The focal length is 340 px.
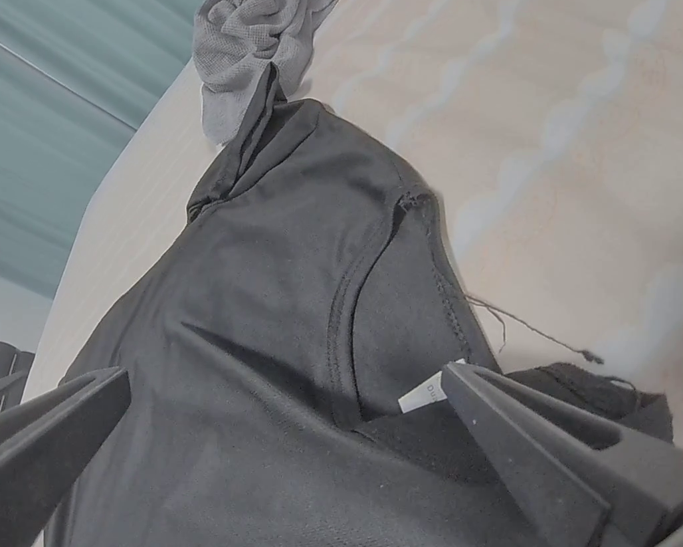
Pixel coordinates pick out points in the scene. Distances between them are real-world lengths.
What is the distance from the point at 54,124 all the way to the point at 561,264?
200.2 centimetres

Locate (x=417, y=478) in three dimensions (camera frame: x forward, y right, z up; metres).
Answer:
(0.120, 0.029, -0.074)

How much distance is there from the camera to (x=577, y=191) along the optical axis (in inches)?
4.80

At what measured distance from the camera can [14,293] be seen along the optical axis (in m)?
1.893

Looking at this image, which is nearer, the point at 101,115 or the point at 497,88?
the point at 497,88

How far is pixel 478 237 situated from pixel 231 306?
0.545 ft

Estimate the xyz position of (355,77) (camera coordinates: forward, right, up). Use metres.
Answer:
(0.243, 0.016, 0.151)

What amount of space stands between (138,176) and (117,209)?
0.099 m

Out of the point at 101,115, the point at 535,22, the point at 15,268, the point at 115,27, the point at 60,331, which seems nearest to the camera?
the point at 535,22

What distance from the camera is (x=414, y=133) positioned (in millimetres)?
186

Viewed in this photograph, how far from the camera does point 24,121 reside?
1.161 meters

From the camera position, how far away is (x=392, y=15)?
244mm

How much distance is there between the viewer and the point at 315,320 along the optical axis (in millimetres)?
184

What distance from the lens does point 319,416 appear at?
159 mm

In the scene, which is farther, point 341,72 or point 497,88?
point 341,72

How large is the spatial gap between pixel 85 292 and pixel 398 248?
69.5 centimetres

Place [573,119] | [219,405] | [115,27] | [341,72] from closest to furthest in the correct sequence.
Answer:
[573,119], [219,405], [341,72], [115,27]

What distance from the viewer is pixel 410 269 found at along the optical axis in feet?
0.529

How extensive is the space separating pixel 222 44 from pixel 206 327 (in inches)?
11.17

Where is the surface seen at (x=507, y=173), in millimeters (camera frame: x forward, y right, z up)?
(144, 75, 41)

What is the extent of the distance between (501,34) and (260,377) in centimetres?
24.2

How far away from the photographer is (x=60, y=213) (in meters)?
1.632

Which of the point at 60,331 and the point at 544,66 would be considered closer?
the point at 544,66
